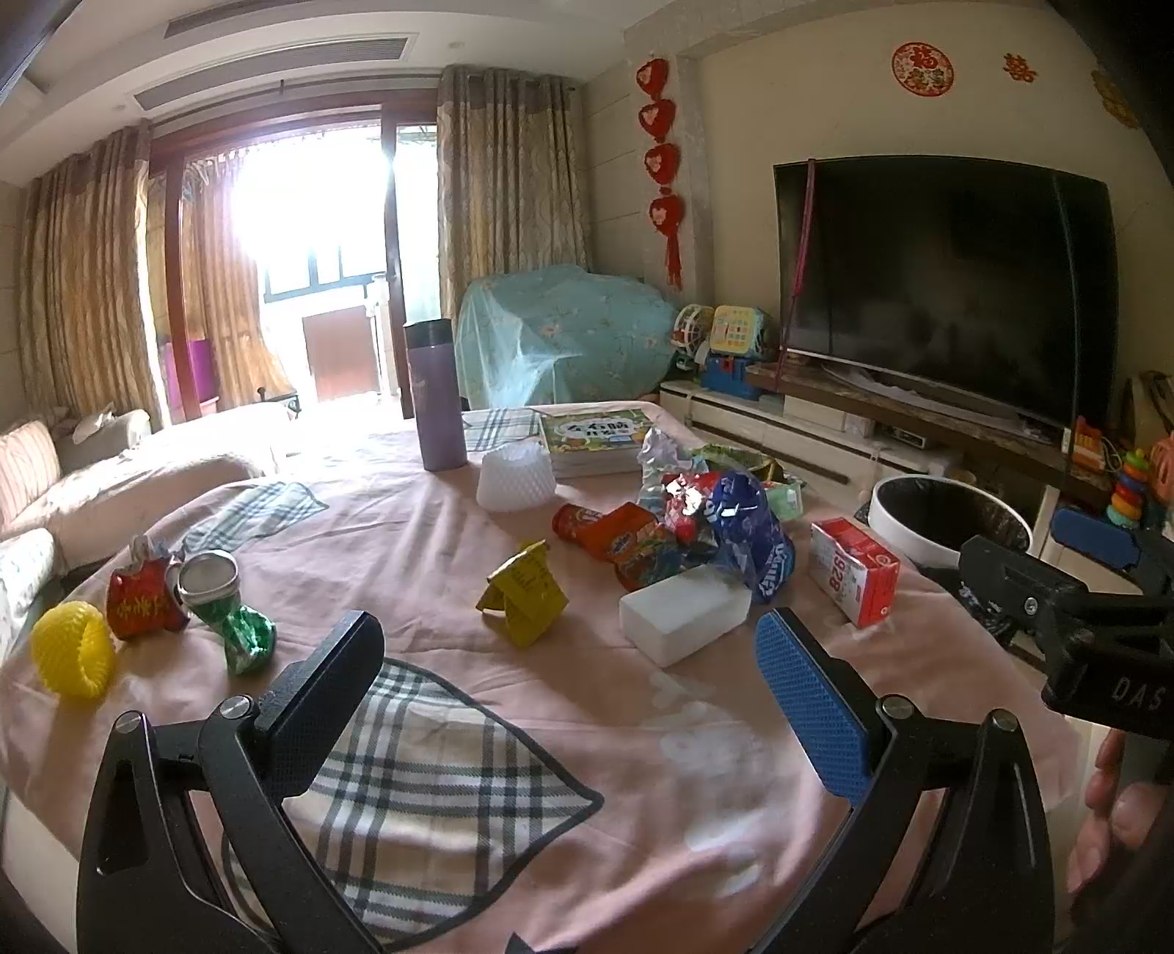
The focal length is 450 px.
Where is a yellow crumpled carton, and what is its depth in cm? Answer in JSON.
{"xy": [522, 594], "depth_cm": 28.1}
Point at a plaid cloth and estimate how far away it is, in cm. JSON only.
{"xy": [433, 792], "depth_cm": 17.6}
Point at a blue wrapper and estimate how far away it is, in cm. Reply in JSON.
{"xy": [756, 540], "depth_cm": 27.4}
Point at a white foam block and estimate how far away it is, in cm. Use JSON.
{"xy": [685, 615], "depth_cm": 25.7}
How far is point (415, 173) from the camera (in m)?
2.086
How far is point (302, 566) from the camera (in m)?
0.363
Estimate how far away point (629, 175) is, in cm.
209.1
